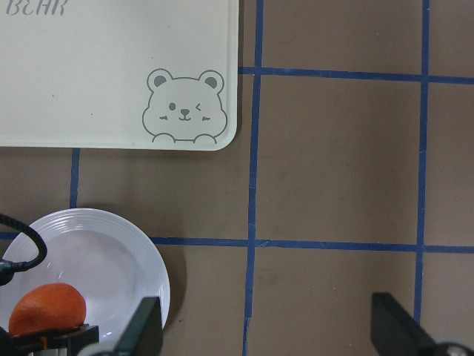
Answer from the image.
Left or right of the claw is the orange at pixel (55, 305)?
Left.
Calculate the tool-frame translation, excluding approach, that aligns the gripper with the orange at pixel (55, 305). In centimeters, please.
Left: 20.5 centimeters and down: 9.8 centimeters.
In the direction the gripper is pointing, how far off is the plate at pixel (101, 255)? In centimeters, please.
29.7 centimeters.
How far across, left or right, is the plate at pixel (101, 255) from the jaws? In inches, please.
Left: 7.8 inches.
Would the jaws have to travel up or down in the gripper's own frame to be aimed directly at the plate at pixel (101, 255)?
Down.
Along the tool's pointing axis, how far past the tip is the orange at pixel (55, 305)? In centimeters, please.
19.0 centimeters.
